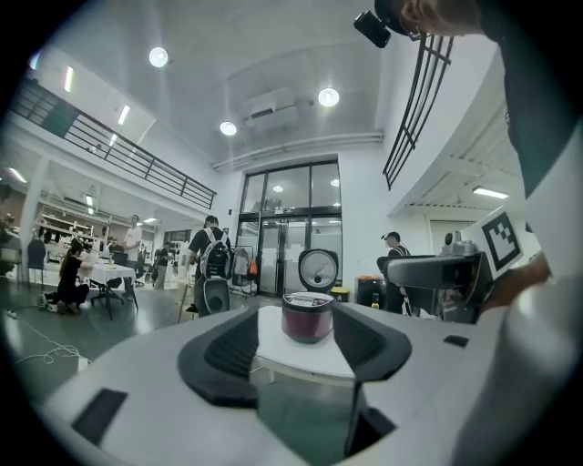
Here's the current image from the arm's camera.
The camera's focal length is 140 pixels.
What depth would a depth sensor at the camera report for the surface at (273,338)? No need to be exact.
The depth is 56 centimetres.
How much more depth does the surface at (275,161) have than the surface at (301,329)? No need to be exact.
Just about 382 centimetres.
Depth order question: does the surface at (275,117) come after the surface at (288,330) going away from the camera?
yes
